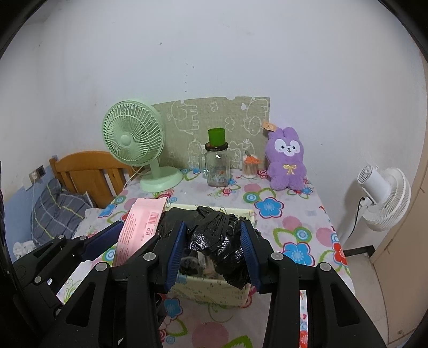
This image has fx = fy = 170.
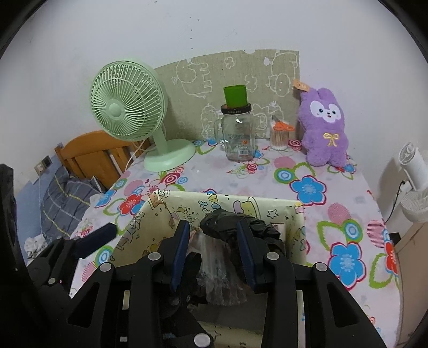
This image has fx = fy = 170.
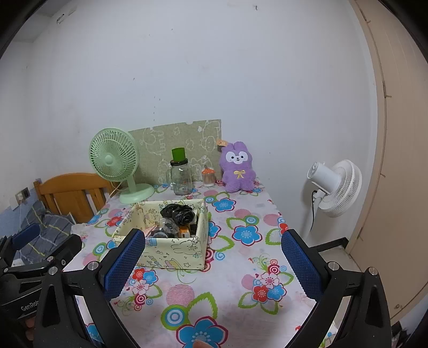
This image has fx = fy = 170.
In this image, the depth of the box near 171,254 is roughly 306 mm.
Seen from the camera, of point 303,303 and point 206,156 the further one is point 206,156.
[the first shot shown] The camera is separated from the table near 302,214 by 401 mm.
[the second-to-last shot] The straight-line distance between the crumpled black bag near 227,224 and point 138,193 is 321 mm.
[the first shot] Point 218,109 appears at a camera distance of 560 mm.
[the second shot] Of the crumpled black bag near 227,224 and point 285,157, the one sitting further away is point 285,157.
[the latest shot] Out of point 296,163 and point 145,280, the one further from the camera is point 296,163.
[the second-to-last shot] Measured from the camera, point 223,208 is 201 mm away.
